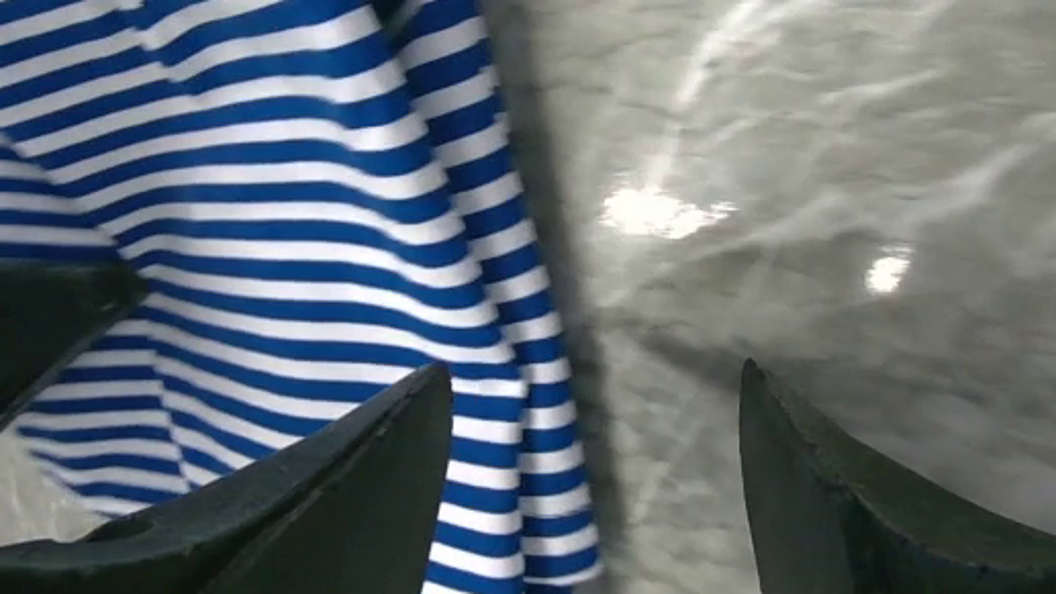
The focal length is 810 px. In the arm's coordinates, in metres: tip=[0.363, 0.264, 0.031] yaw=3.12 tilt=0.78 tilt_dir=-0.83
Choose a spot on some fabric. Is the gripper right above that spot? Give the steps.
Fabric: at (229, 94)
Where the gripper would land: (644, 353)
Gap right in the picture: about -0.098 m
Gap up in the picture: about 0.048 m
Picture right, in the arm's axes = (cos(yaw), sin(yaw)) = (cos(3.12), sin(3.12)) = (-1.000, 0.022)
Picture up, in the arm's axes = (-sin(yaw), cos(yaw)) = (-0.022, -1.000)
Move = gap right * picture right + gap up * picture up = -0.098 * (-1.000, 0.022) + 0.048 * (-0.022, -1.000) = (0.097, -0.050) m
Goal = tip + move = (0.363, 0.264) + (0.097, -0.050) = (0.460, 0.214) m
Distance to move = sqrt(0.097^2 + (-0.050)^2) = 0.109 m
Lined up (within 0.02 m)? 0.109 >= 0.02, so no
